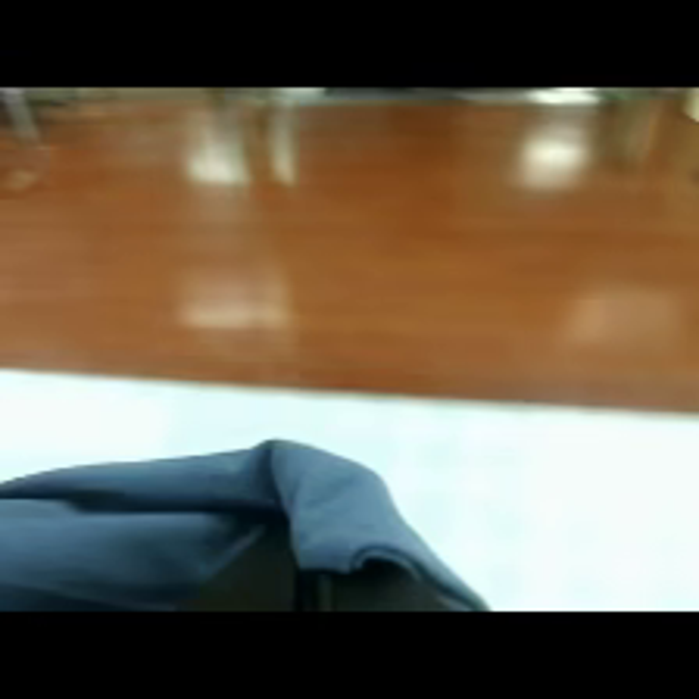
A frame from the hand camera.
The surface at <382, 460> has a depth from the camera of 31.6 inches.
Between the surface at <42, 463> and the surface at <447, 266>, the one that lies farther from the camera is the surface at <447, 266>.
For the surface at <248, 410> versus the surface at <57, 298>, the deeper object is the surface at <57, 298>.
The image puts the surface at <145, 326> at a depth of 39.4 inches.
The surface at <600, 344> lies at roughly 35.0 inches from the camera.
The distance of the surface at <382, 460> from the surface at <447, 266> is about 13.7 inches.
